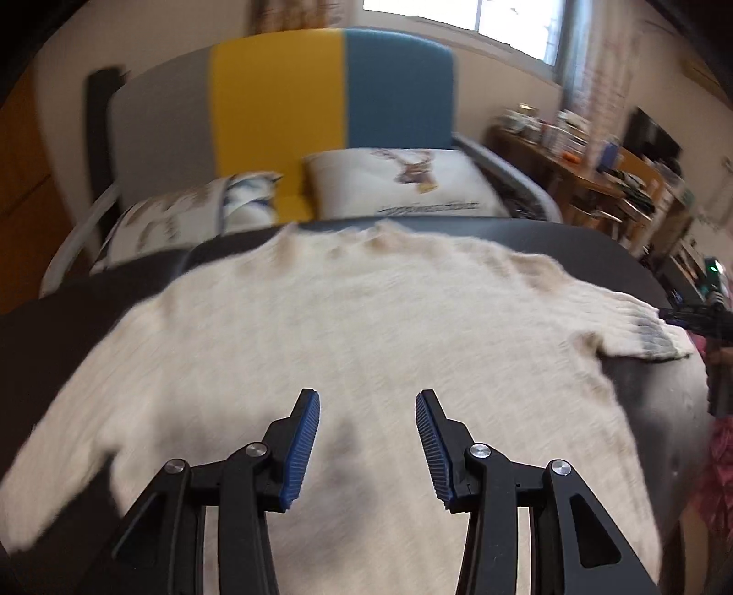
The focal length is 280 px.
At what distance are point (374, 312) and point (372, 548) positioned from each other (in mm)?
190

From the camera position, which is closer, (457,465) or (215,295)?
(457,465)

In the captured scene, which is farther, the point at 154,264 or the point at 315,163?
the point at 315,163

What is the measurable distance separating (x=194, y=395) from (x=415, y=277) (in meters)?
0.234

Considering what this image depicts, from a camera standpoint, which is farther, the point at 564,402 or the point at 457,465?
the point at 564,402

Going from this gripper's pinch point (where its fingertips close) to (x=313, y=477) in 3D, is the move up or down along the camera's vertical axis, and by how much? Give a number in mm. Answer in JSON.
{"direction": "down", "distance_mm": 68}

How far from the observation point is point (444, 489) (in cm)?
6.9

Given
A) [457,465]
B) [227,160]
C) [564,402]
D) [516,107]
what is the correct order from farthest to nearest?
[516,107], [227,160], [564,402], [457,465]

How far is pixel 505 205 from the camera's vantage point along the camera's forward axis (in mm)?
692

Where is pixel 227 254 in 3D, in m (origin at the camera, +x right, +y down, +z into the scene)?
(-0.169, -0.078, 0.306)

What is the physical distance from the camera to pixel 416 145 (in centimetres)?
76.5

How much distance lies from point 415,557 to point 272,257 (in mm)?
286

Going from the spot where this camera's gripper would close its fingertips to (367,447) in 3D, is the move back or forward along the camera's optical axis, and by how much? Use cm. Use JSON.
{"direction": "forward", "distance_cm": 4.4}

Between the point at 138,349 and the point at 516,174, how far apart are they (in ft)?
2.801

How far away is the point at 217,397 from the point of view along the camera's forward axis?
0.605 feet

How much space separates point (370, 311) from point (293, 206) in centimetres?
61.3

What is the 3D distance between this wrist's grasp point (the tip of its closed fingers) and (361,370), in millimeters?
83

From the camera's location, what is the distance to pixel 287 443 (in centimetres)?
8.2

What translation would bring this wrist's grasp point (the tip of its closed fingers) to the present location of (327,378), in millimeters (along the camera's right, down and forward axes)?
(-29, 10, 76)

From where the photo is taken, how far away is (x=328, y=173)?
0.645m

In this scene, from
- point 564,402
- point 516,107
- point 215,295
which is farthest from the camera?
point 516,107

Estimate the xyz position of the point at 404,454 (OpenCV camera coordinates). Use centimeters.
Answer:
(2.6, 9.2, 17.3)

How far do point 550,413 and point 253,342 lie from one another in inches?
10.25

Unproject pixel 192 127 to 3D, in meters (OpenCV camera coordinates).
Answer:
(-0.495, -0.544, 0.542)

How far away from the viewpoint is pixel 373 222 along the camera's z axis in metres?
0.359

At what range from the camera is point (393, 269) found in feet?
0.944

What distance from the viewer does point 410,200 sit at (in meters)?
0.631
